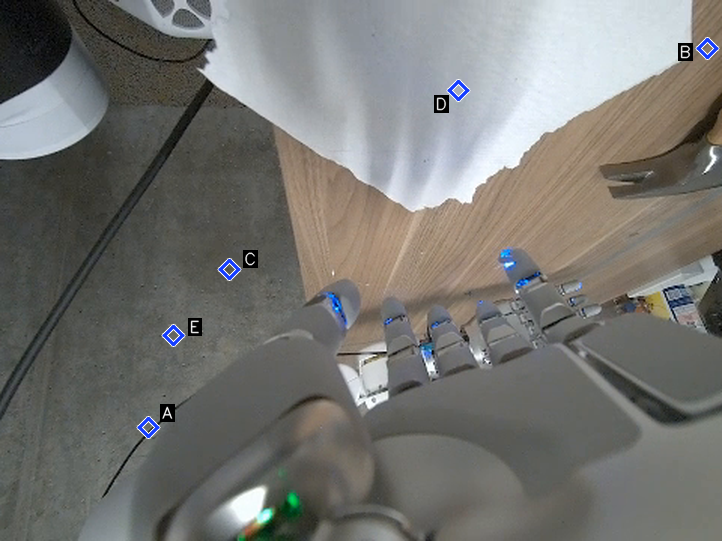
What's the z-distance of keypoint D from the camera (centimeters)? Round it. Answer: about 19 centimetres
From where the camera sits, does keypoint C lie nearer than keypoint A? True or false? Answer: false
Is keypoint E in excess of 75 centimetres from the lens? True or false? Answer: true
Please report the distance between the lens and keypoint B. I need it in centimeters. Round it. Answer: about 18 centimetres
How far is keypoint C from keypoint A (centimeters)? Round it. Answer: about 42 centimetres
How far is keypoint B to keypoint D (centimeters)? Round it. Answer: about 15 centimetres
